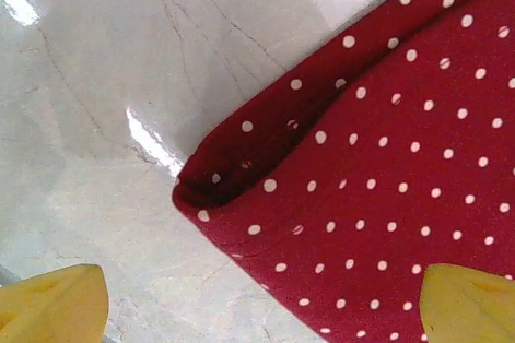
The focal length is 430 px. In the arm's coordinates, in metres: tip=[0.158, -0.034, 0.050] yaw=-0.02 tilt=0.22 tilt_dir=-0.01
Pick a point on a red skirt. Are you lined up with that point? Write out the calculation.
Red skirt: pixel (376, 190)
Going straight down, the gripper lands at: (249, 238)
Error right in the picture ~ 0.038 m
Error up in the picture ~ 0.004 m
Picture right, in the arm's axes = (cos(yaw), sin(yaw)) = (cos(-0.02), sin(-0.02)) = (1.000, -0.020)
Picture up, in the arm's axes = (-sin(yaw), cos(yaw)) = (0.020, 1.000)
Move = error right * picture right + error up * picture up = 0.038 * (1.000, -0.020) + 0.004 * (0.020, 1.000) = (0.038, 0.003) m
Goal = tip + move = (0.158, -0.034) + (0.038, 0.003) = (0.196, -0.031) m
Distance to move = sqrt(0.038**2 + 0.003**2) = 0.038 m
Lined up (within 0.02 m)? 0.038 >= 0.02, so no
